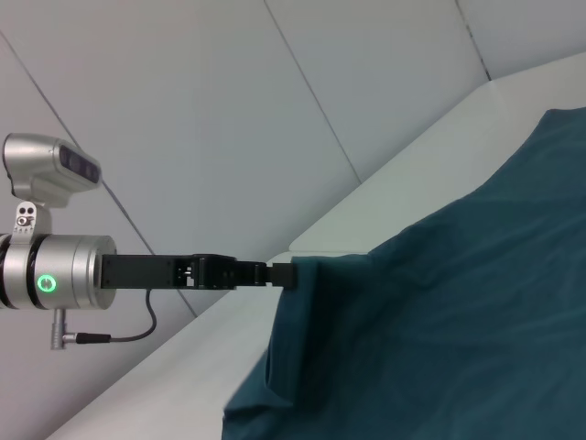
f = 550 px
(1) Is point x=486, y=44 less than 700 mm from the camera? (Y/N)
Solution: N
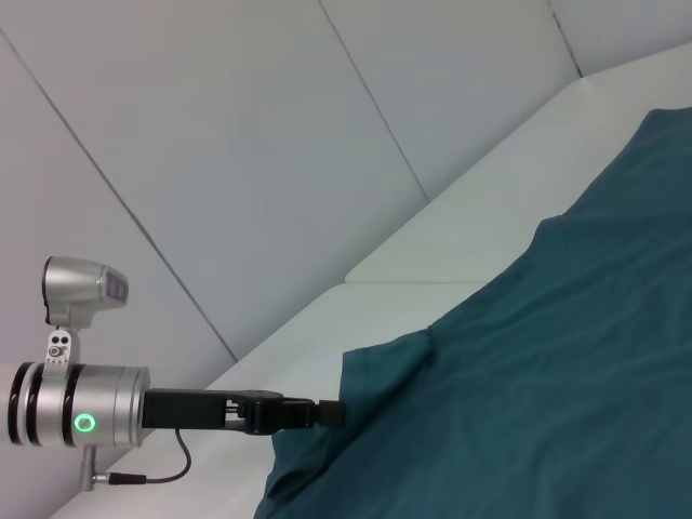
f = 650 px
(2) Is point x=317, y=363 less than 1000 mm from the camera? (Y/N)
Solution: Y
